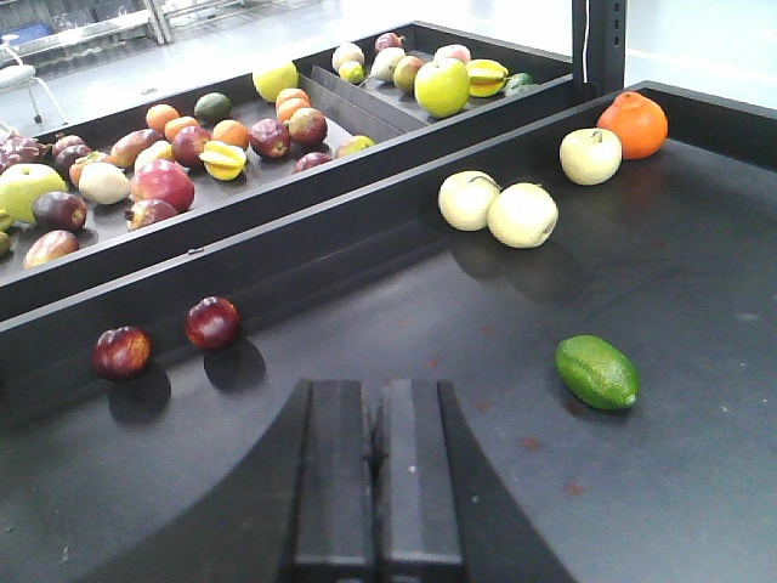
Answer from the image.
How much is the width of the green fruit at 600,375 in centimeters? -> 5.5 cm
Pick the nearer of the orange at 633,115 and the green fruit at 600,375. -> The green fruit
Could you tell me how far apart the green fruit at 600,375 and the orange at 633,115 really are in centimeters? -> 49.9 cm
